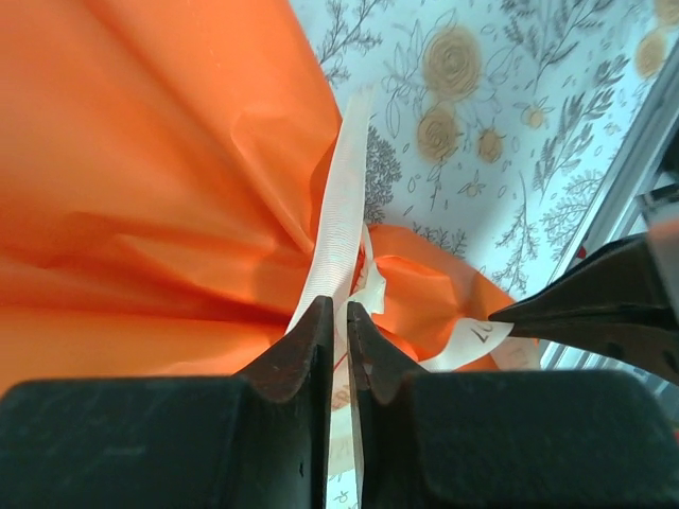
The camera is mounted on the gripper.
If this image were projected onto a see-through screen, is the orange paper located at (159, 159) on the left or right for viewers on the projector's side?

left

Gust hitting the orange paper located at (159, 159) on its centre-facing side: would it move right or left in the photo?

left

